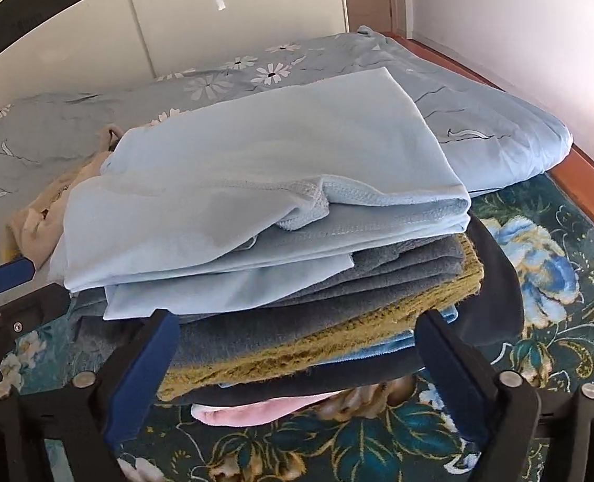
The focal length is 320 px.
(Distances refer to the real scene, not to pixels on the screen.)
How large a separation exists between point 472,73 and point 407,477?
93.70 inches

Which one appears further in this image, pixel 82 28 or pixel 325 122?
pixel 82 28

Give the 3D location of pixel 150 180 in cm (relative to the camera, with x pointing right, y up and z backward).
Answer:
(-8.8, 3.5, -17.7)

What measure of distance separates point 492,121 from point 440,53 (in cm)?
230.8

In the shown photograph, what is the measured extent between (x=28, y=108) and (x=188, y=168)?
1456 millimetres

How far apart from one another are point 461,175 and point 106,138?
2.631 feet

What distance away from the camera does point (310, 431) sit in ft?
0.965

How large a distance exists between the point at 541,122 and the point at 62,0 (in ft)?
6.379

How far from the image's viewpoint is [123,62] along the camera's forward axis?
1.259 m

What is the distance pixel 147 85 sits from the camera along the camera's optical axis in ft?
3.607

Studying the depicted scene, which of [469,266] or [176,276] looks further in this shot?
[469,266]

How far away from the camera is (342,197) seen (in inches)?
6.04

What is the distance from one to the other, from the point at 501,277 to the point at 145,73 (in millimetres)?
1691

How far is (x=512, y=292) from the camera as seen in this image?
9.31 inches

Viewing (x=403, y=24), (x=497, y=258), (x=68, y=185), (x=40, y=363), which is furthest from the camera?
(x=403, y=24)

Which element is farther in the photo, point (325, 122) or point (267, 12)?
point (267, 12)

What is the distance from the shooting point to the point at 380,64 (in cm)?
77.6

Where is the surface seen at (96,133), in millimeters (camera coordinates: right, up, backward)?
(-673, 353, -886)

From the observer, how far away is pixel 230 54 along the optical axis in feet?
4.460

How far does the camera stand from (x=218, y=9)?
3.883 feet

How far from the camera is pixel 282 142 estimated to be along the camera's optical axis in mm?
196

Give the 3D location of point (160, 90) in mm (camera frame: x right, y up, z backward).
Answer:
(-502, 543, -1009)

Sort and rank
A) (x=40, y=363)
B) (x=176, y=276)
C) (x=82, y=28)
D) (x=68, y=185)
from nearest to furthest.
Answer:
(x=176, y=276), (x=40, y=363), (x=68, y=185), (x=82, y=28)
